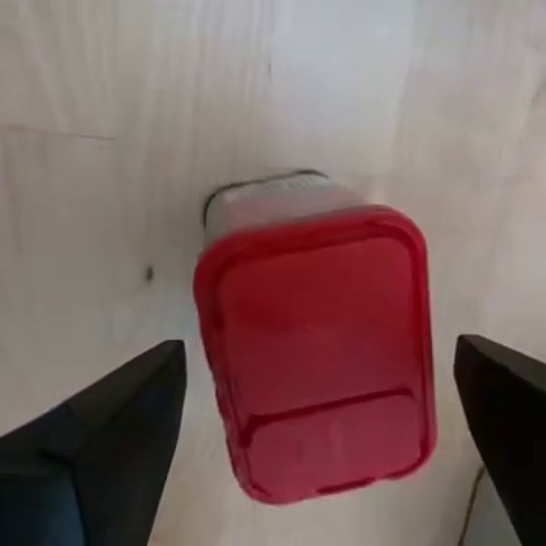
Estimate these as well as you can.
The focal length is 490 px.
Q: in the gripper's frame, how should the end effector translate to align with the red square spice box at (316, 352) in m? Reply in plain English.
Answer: The alignment correction needed for the red square spice box in the gripper's frame is 0.001m left and 0.006m up.
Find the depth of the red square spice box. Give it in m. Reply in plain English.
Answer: In this image, the depth of the red square spice box is roughly 0.099m.
